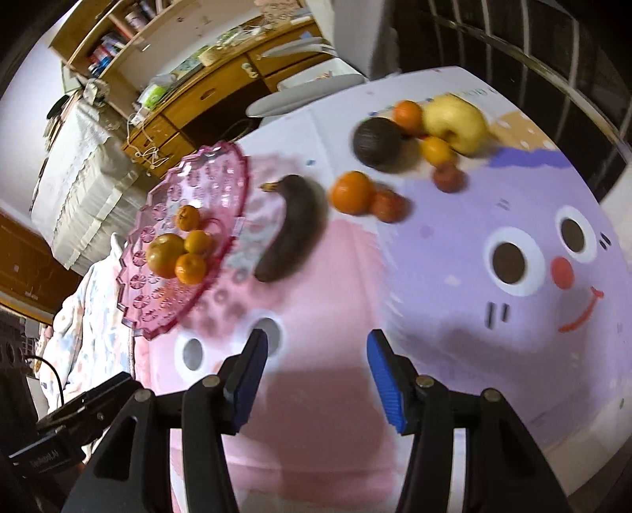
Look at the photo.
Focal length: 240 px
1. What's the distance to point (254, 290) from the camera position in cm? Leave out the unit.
26.0
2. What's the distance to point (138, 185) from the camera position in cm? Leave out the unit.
108.7
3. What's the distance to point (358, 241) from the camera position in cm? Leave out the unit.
23.2
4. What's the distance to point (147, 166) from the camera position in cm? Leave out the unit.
102.4
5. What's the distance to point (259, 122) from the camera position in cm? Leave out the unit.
129.2
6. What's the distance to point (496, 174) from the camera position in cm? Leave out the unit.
19.6
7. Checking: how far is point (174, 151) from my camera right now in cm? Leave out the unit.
101.6
